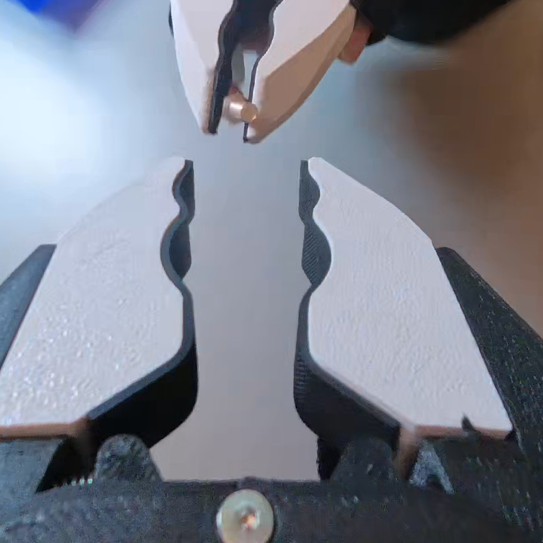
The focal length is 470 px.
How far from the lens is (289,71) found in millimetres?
147

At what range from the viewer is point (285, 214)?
0.968 feet

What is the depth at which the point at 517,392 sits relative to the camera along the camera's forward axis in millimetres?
73

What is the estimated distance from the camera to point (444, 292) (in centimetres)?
8.7

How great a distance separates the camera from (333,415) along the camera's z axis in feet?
0.25

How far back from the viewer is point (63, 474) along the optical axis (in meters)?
0.07

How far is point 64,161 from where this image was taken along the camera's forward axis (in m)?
0.32

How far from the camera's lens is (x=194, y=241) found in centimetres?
29.8

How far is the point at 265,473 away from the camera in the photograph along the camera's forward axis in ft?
0.89

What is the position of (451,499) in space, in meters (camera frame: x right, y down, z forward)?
(0.020, 0.024, 0.059)
